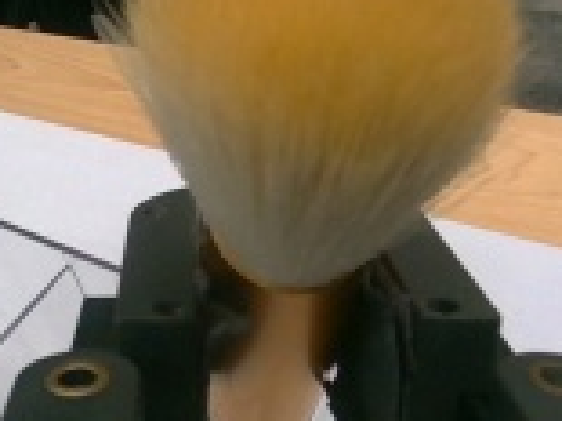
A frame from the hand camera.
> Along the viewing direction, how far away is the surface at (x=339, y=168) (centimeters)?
6.8 centimeters
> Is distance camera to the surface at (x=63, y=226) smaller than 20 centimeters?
No
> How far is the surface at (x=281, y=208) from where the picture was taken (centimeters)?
7.3 centimeters
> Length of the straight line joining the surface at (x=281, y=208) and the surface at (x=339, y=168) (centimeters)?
0.7 centimeters
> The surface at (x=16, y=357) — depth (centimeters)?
19.1 centimeters
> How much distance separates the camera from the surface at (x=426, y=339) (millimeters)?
77 millimeters
